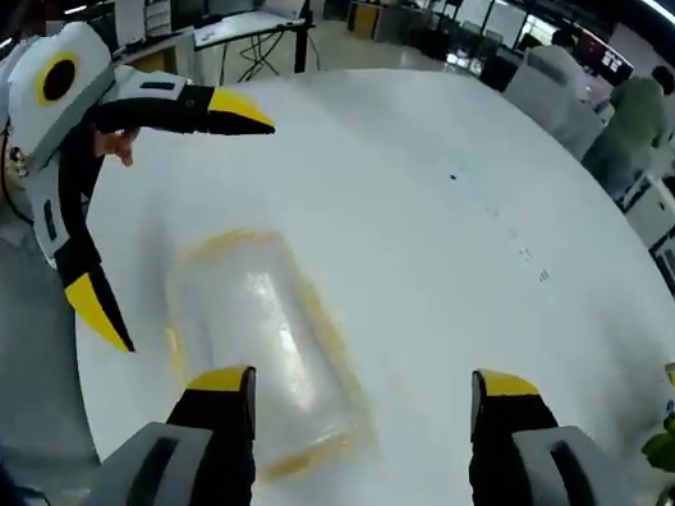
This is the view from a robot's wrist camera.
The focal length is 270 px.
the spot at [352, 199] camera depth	0.34 meters.
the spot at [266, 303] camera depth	0.26 meters.
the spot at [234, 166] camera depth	0.36 meters.
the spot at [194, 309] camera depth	0.24 meters.
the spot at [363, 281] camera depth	0.28 meters.
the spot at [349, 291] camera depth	0.27 meters.
